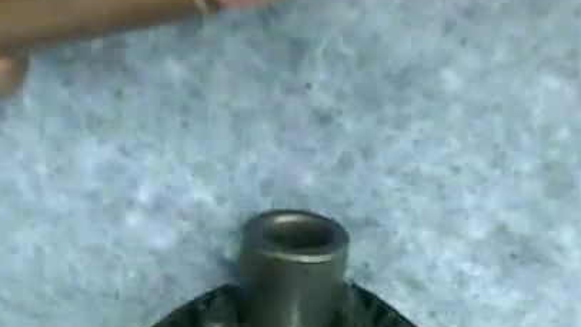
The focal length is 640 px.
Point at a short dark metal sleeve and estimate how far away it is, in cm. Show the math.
Pixel: (293, 250)
Opposite edges: (239, 314), (336, 321)
Size in the image = √((336 - 239)² + (321 - 314)²) = 97 px
Real size ≈ 1.7 cm
Distance = focal length · real size / size in the image = 640 · 1.7 / 97 = 11.2 cm
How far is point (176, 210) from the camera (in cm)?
11.4
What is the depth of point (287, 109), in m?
0.107
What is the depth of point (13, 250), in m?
0.118
